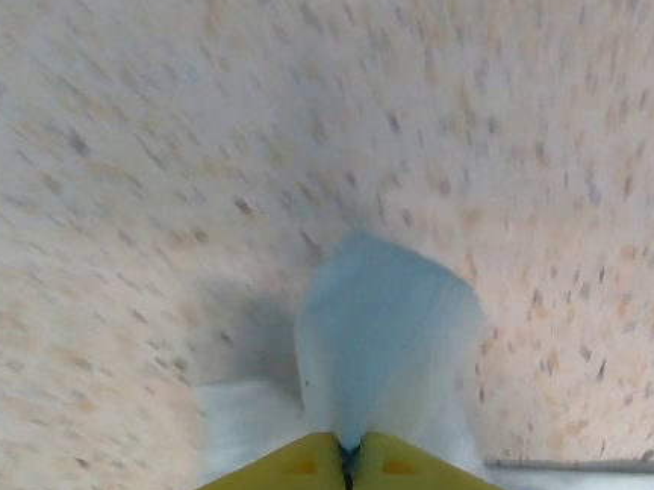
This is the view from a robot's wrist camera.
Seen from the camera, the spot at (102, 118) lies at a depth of six inches.
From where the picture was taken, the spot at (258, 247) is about six inches away.
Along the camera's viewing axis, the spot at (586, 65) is six inches out.
